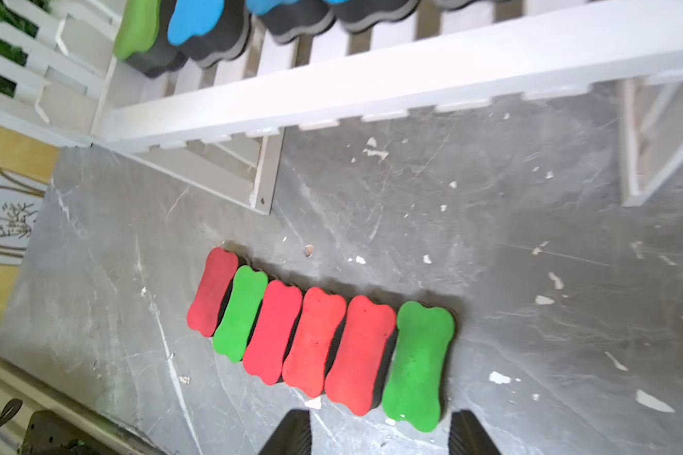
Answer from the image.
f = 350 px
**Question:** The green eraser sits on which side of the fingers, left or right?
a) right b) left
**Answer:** a

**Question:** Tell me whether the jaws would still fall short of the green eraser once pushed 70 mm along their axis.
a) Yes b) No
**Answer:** a

